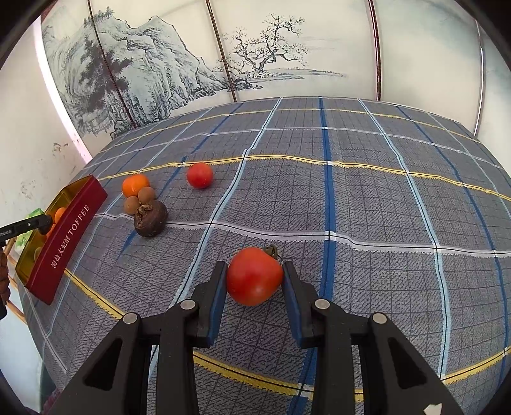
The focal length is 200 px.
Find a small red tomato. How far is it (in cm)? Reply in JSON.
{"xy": [200, 175], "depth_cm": 21.2}
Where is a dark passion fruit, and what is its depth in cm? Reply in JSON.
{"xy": [150, 218], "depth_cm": 17.9}
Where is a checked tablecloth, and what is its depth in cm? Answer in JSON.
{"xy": [351, 192], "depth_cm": 17.8}
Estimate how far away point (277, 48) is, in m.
0.435
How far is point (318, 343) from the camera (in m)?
0.063
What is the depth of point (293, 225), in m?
0.163
